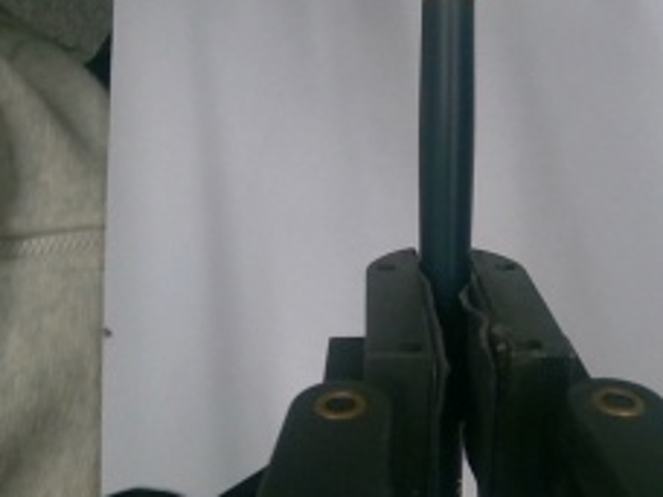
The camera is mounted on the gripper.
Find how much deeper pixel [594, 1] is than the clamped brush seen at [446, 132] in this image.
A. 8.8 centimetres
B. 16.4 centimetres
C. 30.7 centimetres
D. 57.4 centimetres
B. 16.4 centimetres
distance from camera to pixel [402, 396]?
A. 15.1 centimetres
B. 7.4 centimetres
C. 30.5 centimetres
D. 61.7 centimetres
B. 7.4 centimetres
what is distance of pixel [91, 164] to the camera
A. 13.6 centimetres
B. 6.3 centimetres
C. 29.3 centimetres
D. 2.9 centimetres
C. 29.3 centimetres
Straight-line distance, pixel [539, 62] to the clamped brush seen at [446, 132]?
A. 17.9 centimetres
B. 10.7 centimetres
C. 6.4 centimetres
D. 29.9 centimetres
A. 17.9 centimetres
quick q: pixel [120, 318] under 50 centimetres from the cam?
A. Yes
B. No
A. Yes
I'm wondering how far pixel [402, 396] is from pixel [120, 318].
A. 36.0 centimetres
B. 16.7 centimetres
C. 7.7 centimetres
B. 16.7 centimetres
